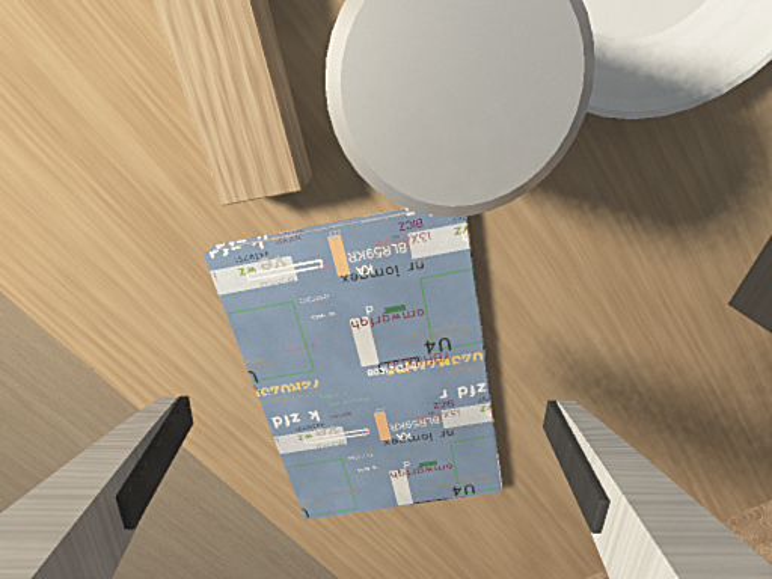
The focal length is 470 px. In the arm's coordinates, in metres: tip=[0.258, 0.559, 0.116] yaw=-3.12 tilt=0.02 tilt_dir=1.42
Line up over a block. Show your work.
Block: pixel (237, 95)
Going straight down, the gripper lands at: (376, 252)
Error right in the picture ~ -0.057 m
Error up in the picture ~ 0.076 m
Picture right, in the arm's axes = (cos(yaw), sin(yaw)) = (cos(-3.12), sin(-3.12)) = (-1.000, -0.022)
Picture up, in the arm's axes = (-sin(yaw), cos(yaw)) = (0.022, -1.000)
Move = error right * picture right + error up * picture up = -0.057 * (-1.000, -0.022) + 0.076 * (0.022, -1.000) = (0.059, -0.075) m
New position = tip + move = (0.258, 0.559) + (0.059, -0.075) = (0.317, 0.484) m
Distance to move = sqrt(0.059**2 + (-0.075)**2) = 0.095 m
Lined up before moving (within 0.02 m)? 0.095 >= 0.02, so no
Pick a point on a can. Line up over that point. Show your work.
Can: pixel (459, 97)
Going straight down, the gripper lands at: (376, 252)
Error right in the picture ~ 0.022 m
Error up in the picture ~ 0.081 m
Picture right, in the arm's axes = (cos(yaw), sin(yaw)) = (cos(-3.12), sin(-3.12)) = (-1.000, -0.022)
Picture up, in the arm's axes = (-sin(yaw), cos(yaw)) = (0.022, -1.000)
Move = error right * picture right + error up * picture up = 0.022 * (-1.000, -0.022) + 0.081 * (0.022, -1.000) = (-0.020, -0.081) m
New position = tip + move = (0.258, 0.559) + (-0.020, -0.081) = (0.238, 0.478) m
Distance to move = sqrt((-0.020)**2 + (-0.081)**2) = 0.083 m
Lined up before moving (within 0.02 m)? 0.083 >= 0.02, so no
